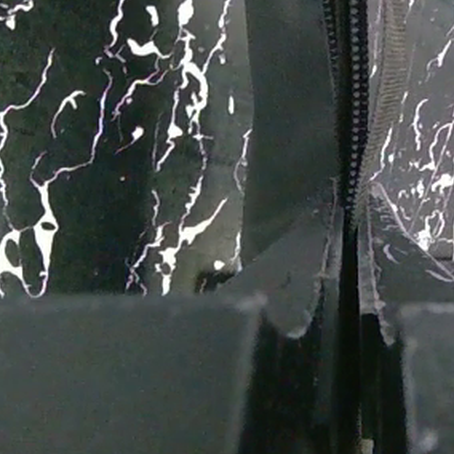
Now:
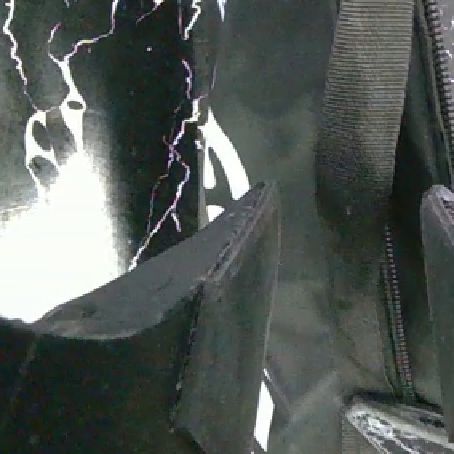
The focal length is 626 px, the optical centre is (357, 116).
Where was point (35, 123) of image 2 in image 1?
[9, 241]
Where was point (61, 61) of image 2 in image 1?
[41, 186]
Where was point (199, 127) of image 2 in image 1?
[160, 251]
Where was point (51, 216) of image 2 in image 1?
hidden
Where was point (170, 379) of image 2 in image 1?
on the gripper
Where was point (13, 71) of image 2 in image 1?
out of view
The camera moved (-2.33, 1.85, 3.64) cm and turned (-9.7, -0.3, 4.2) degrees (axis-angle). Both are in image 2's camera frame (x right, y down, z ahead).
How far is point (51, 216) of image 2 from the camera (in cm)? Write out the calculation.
Match in image 1: hidden, so can't triangulate
Depth ≈ 27.8 cm
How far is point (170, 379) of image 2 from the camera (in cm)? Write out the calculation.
Match in image 1: it moves with the camera, so can't triangulate
Depth ≈ 6.2 cm
